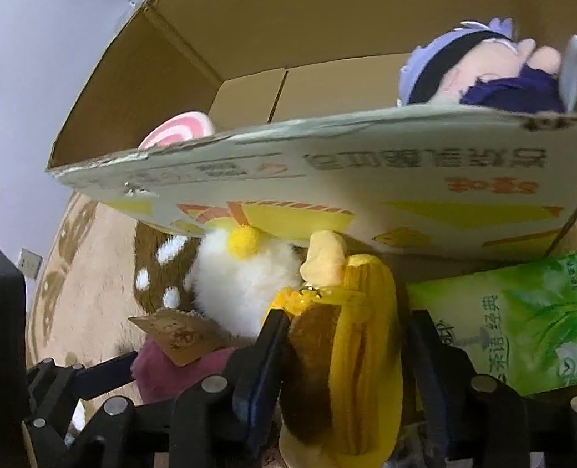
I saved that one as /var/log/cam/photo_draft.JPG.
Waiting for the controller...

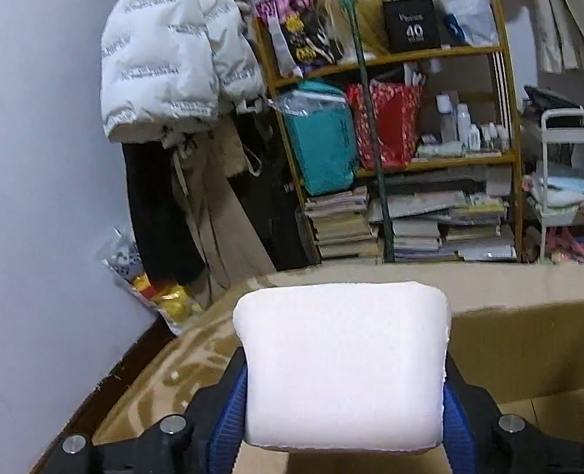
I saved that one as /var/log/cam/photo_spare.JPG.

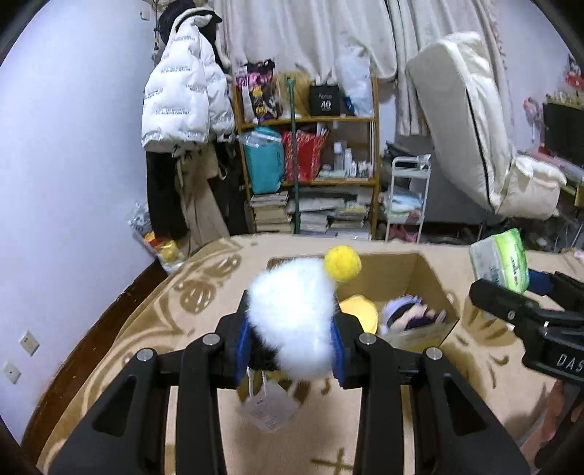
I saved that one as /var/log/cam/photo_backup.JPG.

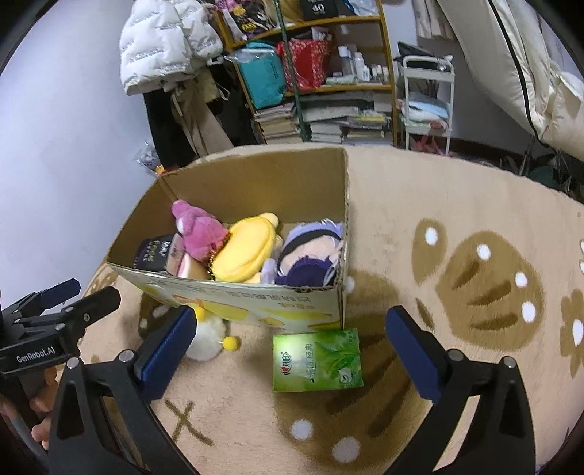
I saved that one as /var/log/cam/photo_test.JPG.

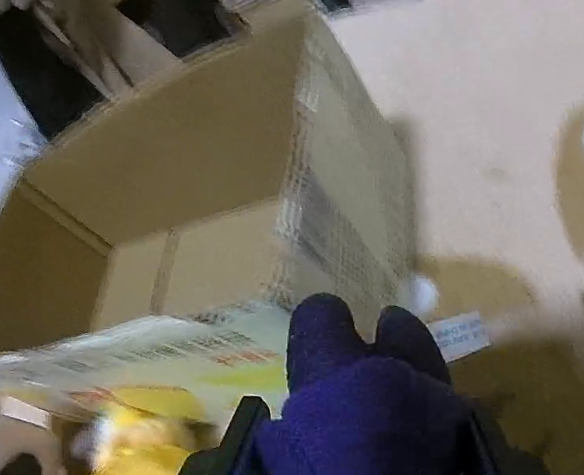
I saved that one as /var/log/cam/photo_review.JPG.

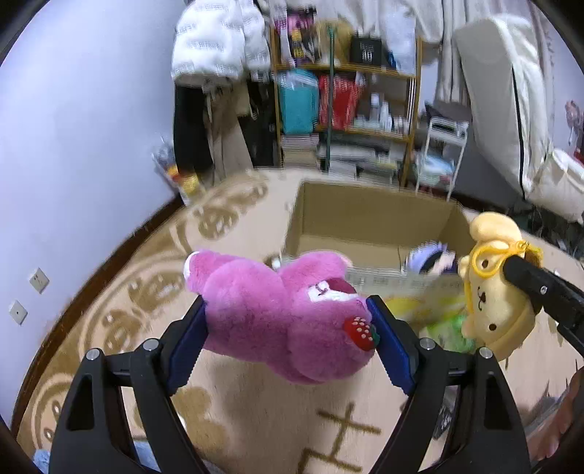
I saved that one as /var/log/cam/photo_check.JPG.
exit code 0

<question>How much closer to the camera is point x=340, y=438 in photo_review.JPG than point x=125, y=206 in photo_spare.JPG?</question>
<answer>108.5 centimeters</answer>
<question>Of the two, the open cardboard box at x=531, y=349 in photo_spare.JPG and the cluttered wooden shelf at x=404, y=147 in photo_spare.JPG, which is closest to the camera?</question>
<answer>the open cardboard box</answer>
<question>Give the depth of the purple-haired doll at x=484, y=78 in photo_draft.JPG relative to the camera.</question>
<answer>10.4 centimeters</answer>
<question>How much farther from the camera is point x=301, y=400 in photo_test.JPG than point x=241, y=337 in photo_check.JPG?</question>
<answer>7.7 centimeters</answer>
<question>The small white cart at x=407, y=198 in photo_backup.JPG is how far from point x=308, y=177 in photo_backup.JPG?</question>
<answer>51.9 centimeters</answer>
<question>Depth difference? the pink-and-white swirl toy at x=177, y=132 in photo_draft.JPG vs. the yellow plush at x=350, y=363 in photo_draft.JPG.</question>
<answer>9.1 centimeters</answer>
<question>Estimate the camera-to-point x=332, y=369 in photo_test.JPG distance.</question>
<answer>16.2 centimeters</answer>
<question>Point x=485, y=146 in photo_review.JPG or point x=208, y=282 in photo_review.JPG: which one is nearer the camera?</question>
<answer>point x=485, y=146 in photo_review.JPG</answer>
